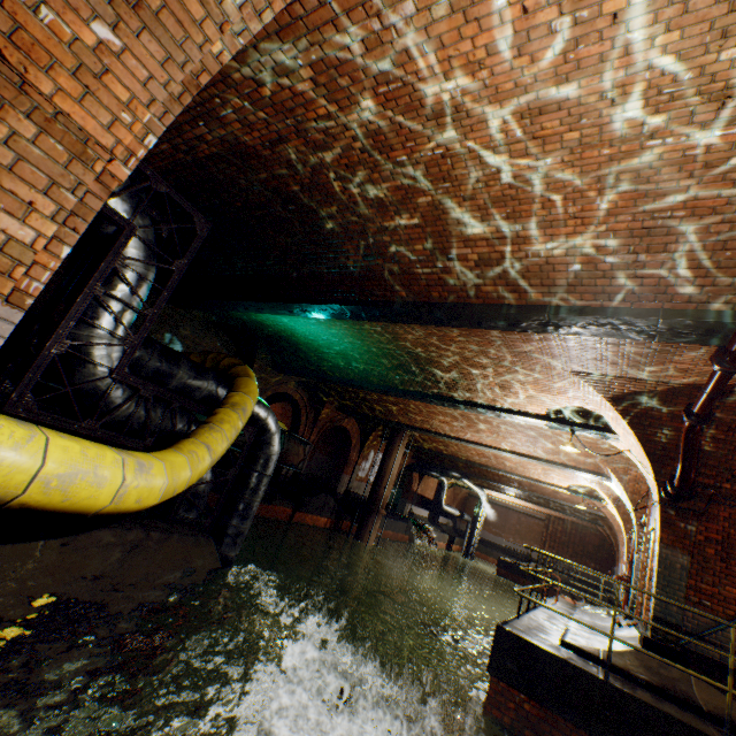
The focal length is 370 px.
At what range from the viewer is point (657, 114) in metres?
2.99

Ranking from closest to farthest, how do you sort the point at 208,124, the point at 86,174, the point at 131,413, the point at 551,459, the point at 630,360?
the point at 86,174, the point at 131,413, the point at 208,124, the point at 630,360, the point at 551,459

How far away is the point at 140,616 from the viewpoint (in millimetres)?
2434

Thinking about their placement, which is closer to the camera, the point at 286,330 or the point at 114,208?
the point at 114,208

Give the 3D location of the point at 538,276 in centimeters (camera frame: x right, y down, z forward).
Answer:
(228, -122, 491)

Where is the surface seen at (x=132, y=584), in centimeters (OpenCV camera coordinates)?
(-169, 156, 264)

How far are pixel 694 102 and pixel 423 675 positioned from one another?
2045cm

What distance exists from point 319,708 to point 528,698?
9.00 meters

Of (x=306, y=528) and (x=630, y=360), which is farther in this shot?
(x=306, y=528)

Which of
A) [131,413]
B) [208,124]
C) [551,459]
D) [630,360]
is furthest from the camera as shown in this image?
[551,459]

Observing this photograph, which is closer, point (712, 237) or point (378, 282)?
point (712, 237)

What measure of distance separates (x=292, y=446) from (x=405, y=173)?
10156mm

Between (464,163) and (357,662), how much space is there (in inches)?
717

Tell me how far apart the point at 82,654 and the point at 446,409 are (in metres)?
12.3

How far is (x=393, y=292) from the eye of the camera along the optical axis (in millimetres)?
6492

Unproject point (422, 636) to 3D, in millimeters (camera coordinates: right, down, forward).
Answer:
(3131, 15392, 21094)

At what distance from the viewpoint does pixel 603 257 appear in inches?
169

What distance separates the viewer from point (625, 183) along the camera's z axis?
3.57 m

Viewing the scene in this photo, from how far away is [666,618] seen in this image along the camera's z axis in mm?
6602

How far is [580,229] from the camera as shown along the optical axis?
4.16 m

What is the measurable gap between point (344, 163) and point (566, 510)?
89.1 feet

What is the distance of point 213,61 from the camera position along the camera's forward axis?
2512mm

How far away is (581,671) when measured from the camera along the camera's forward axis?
530cm
